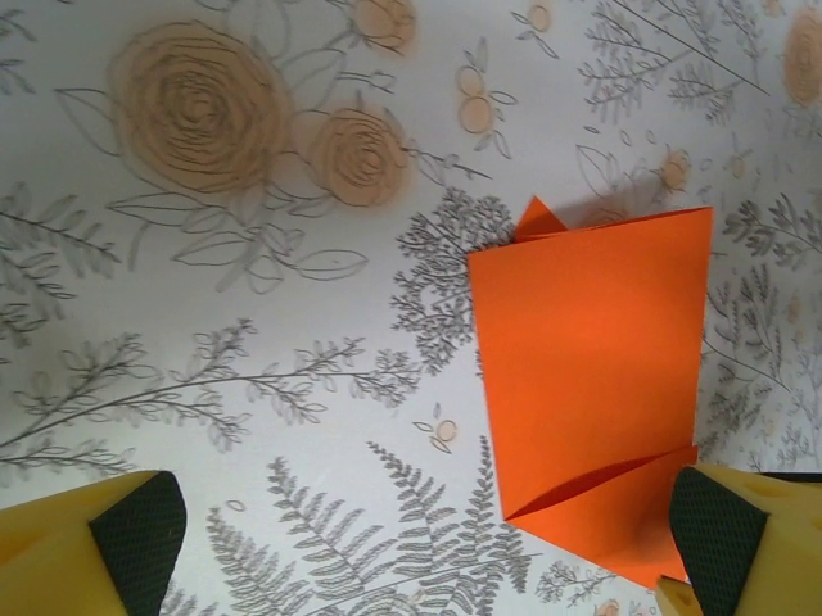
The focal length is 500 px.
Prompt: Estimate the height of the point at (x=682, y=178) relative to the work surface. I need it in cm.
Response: Approx. 0.0 cm

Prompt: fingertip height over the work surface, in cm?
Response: Approx. 5.8 cm

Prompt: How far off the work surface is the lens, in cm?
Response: Approx. 13.3 cm

